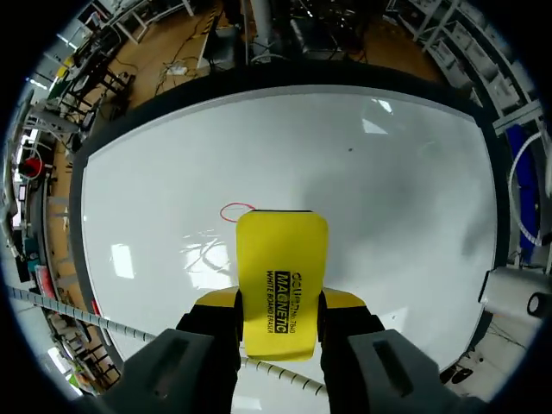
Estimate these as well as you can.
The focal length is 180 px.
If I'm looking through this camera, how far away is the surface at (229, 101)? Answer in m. 0.198 meters.
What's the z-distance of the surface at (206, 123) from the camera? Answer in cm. 19.9 centimeters.
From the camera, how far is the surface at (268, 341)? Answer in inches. 3.5 inches.
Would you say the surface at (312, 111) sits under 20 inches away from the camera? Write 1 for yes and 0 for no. 1
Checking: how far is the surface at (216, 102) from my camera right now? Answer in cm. 19.9 centimeters.
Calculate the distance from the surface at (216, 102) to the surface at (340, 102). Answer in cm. 16.1 centimeters.
